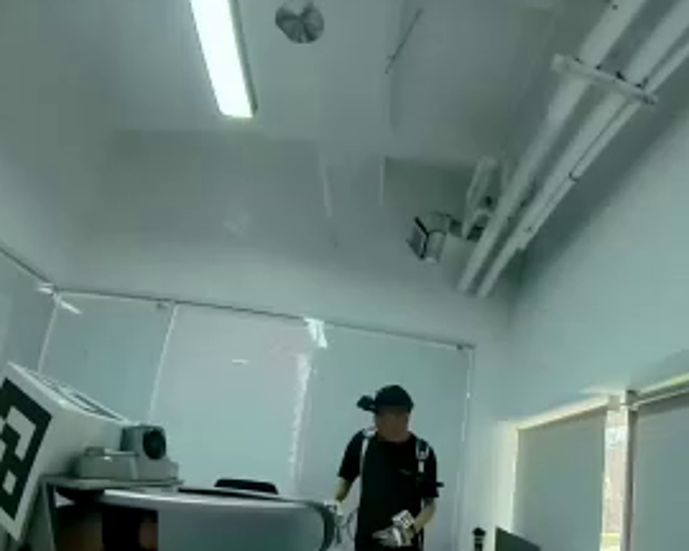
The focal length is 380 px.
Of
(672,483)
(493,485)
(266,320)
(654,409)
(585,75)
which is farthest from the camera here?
(266,320)

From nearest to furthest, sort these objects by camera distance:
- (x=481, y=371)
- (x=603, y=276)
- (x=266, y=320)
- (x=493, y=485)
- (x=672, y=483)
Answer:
(x=672, y=483)
(x=603, y=276)
(x=493, y=485)
(x=481, y=371)
(x=266, y=320)

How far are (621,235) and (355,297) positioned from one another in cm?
201.3

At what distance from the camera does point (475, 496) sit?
232.2 centimetres

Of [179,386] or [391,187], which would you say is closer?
[179,386]

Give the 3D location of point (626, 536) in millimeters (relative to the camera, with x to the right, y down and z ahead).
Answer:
(1041, 983, 975)

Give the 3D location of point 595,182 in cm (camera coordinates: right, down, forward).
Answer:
(128.5, -60.2, 188.8)

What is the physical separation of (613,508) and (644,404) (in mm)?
488

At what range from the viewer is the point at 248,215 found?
3.467m

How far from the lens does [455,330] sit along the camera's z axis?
2.927 metres

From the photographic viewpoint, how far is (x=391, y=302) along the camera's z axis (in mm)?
3074

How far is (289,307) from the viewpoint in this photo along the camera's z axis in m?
3.104

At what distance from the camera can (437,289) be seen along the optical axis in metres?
3.095

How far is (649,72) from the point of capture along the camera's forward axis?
115.2 centimetres

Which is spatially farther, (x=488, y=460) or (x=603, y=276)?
(x=488, y=460)

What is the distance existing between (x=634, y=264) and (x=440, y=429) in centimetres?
183.7

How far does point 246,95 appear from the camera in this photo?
205.5 centimetres

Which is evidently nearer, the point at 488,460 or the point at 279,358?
the point at 488,460

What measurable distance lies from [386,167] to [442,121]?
34.13 inches

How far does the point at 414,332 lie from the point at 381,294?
39.8 centimetres

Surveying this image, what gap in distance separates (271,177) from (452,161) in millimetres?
1498

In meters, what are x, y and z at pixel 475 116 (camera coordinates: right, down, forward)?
(0.801, -1.122, 2.635)

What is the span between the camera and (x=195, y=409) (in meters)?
2.824
